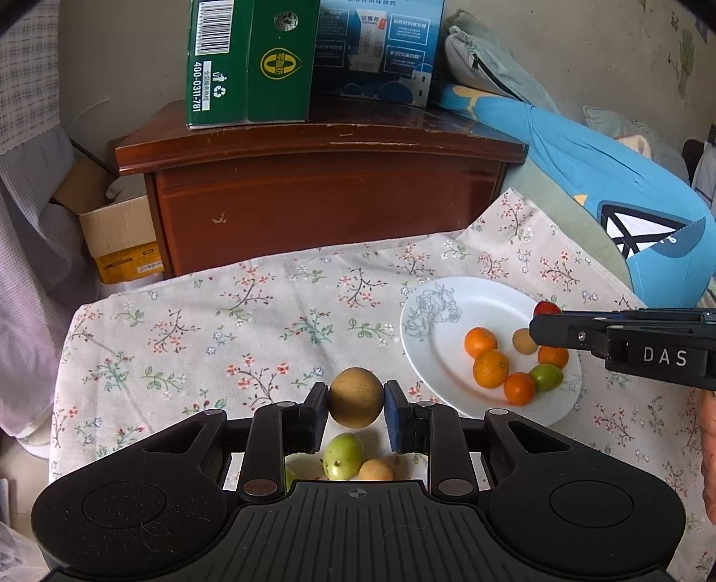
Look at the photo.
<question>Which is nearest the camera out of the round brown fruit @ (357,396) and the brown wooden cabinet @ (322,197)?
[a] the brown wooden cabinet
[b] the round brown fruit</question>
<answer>b</answer>
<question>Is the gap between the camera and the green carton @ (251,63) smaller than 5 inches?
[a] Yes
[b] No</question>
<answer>b</answer>
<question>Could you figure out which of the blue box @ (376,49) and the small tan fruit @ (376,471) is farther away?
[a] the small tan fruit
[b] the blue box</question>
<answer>b</answer>
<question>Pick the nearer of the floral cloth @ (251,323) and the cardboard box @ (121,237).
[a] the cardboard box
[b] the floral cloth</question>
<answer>b</answer>
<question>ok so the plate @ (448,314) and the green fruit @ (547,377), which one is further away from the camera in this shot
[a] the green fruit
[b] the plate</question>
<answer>b</answer>
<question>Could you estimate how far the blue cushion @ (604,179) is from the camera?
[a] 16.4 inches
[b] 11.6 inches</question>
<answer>b</answer>
